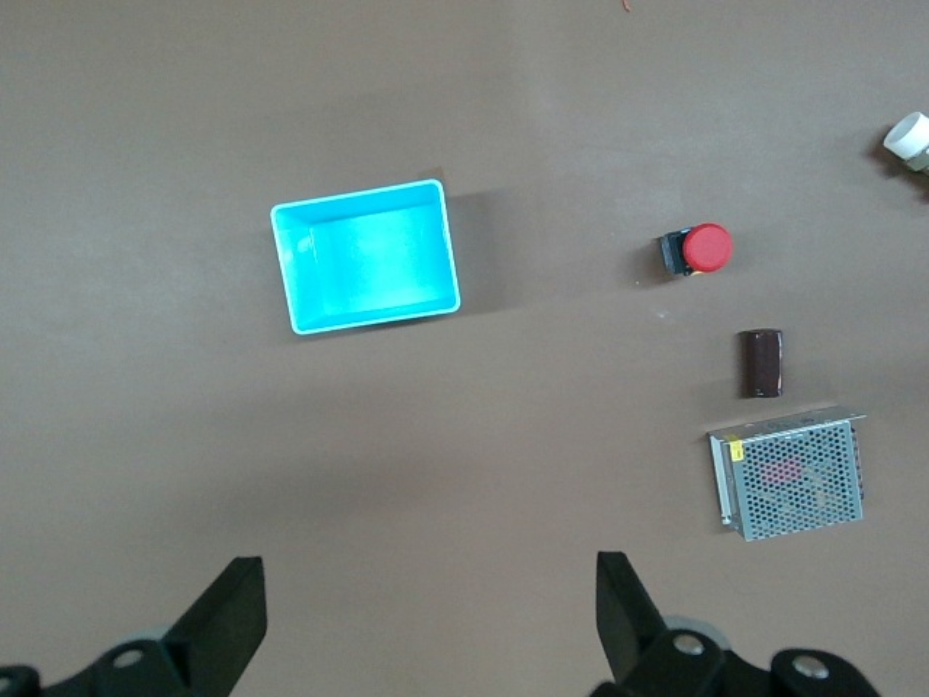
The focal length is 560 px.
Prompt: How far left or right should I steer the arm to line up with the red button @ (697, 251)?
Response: right by 19.2 centimetres

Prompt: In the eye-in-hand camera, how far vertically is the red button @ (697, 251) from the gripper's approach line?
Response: up by 11.9 centimetres

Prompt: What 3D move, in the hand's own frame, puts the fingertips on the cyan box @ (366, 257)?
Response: left by 8.8 centimetres, then up by 12.1 centimetres, then forward by 38.1 centimetres

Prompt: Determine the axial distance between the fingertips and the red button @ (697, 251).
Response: 29.5 centimetres

